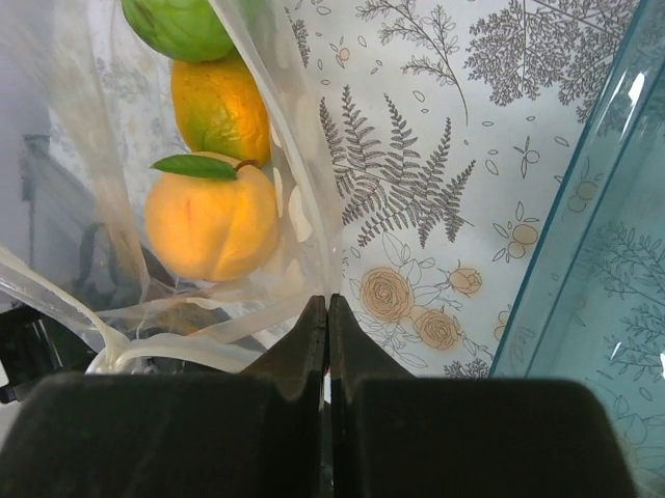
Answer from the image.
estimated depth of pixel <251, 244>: 25 cm
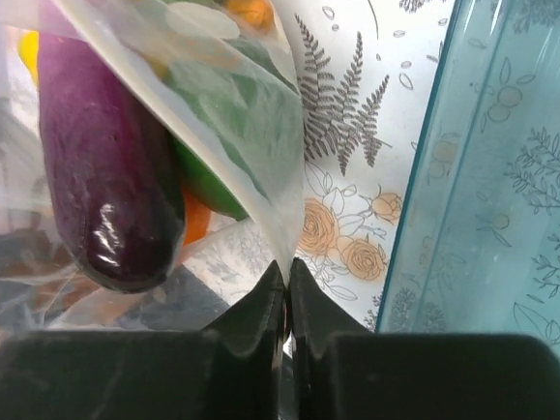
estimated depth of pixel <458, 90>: 18 cm
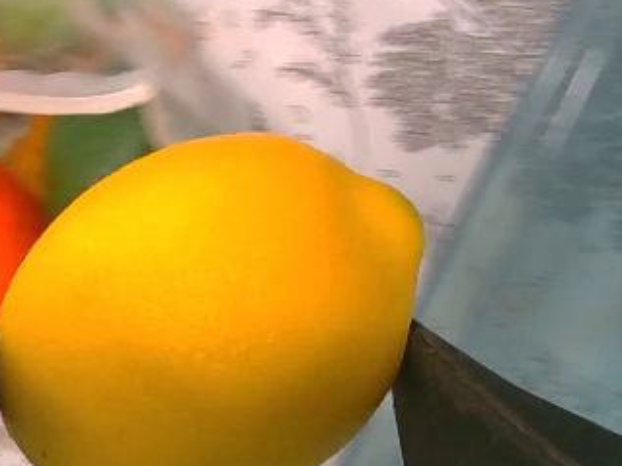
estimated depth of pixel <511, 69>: 27 cm
